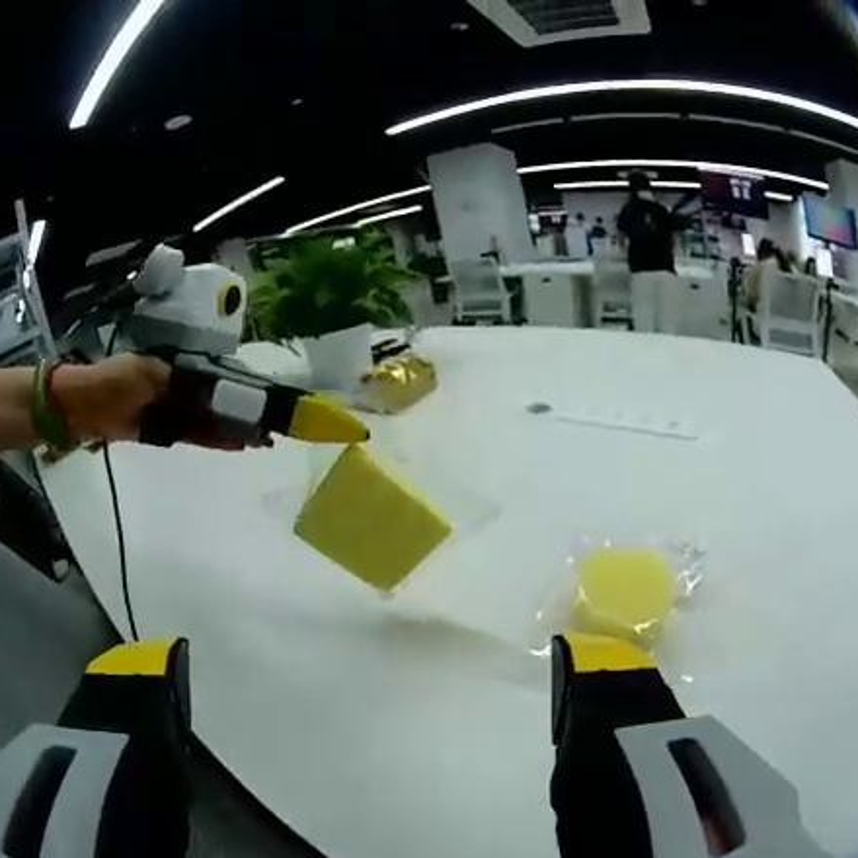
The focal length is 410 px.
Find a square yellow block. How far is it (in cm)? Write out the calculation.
Location: (371, 517)
Endpoints: (321, 480), (417, 565)
Apparent span = √((417 − 321)² + (565 − 480)²) = 128 px
Real span ≈ 8.4 cm
Depth = focal length × real span / apparent span = 410 × 8.4 / 128 = 26.9 cm
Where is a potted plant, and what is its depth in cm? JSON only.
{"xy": [338, 293], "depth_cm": 77.4}
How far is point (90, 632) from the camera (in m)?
0.319
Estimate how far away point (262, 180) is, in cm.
430.4
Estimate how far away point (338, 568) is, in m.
0.383
